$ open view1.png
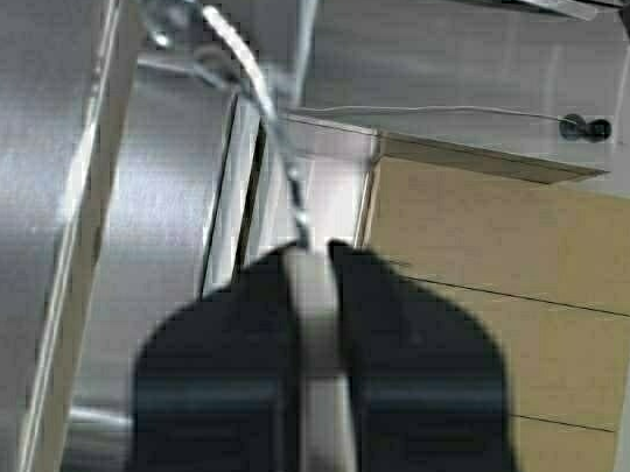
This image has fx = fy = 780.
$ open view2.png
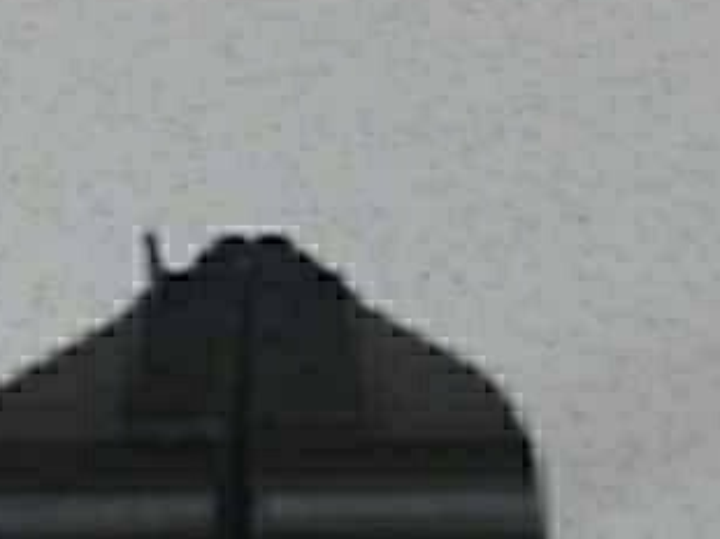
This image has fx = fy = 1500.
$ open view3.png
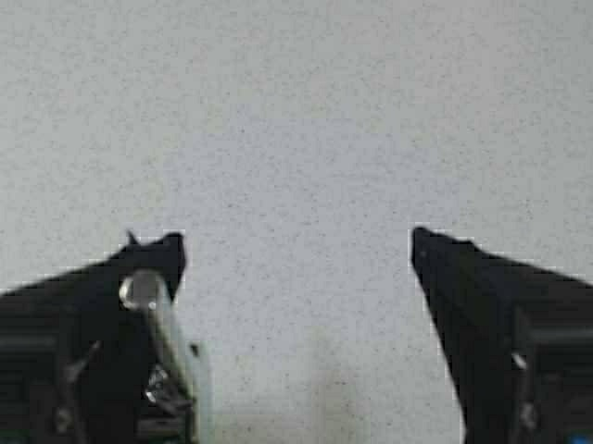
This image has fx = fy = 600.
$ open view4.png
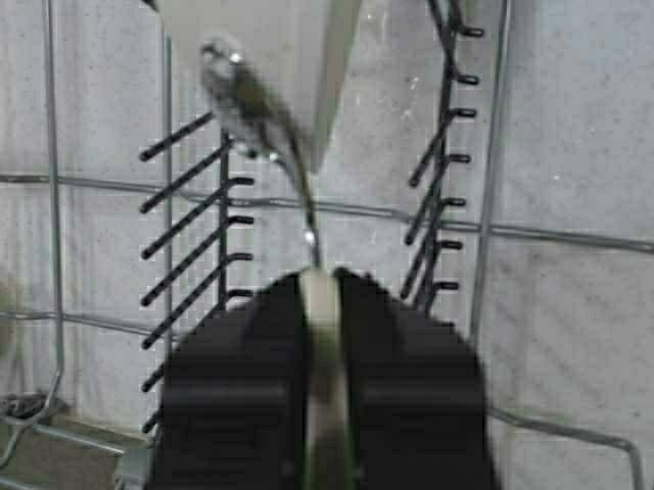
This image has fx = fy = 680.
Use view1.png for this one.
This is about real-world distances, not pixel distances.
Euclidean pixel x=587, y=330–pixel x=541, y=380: 22 centimetres
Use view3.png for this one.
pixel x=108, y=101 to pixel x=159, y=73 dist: 5 centimetres
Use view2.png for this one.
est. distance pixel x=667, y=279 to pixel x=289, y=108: 14 centimetres
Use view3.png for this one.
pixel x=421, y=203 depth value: 43 centimetres
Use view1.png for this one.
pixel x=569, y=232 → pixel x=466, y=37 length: 80 centimetres
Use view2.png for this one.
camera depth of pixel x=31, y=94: 51 centimetres
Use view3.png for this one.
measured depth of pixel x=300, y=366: 37 centimetres
